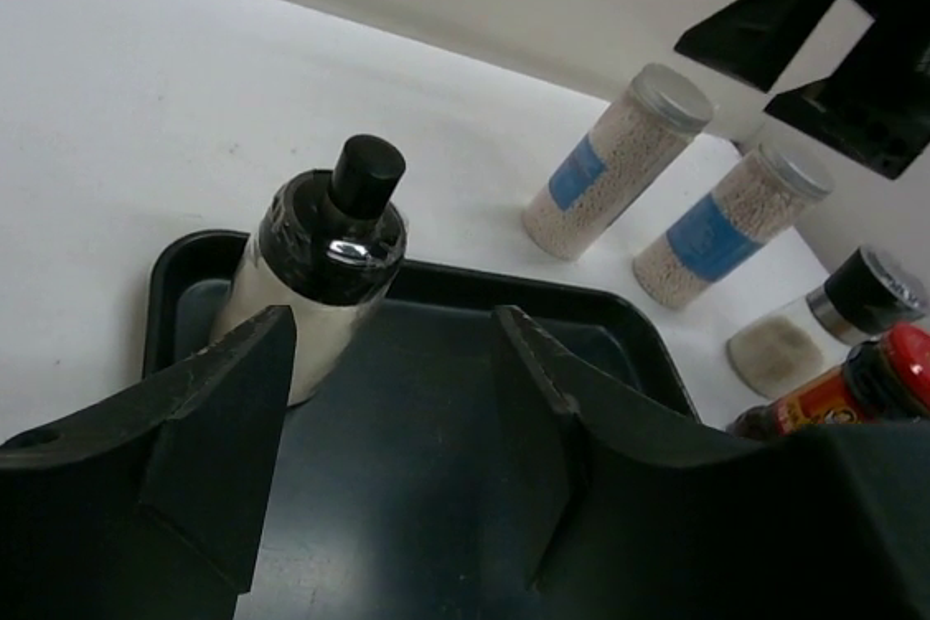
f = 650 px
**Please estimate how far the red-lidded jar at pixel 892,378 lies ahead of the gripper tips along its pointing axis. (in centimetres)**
Projected onto the approach axis, the distance from the fingertips to the red-lidded jar at pixel 892,378 comes to 9 cm.

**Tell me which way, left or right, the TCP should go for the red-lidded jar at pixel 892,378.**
In this image, the red-lidded jar at pixel 892,378 sits on the gripper's right.

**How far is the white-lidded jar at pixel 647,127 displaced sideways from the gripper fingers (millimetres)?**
The horizontal offset in the image from the tool tip to the white-lidded jar at pixel 647,127 is 159 mm to the right.

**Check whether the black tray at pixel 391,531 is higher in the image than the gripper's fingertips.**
No.

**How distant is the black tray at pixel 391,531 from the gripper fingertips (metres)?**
The gap between the jaw tips and the black tray at pixel 391,531 is about 0.19 m.

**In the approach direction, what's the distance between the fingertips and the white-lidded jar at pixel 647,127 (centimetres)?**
The forward distance from the fingertips along the tool axis to the white-lidded jar at pixel 647,127 is 24 cm.

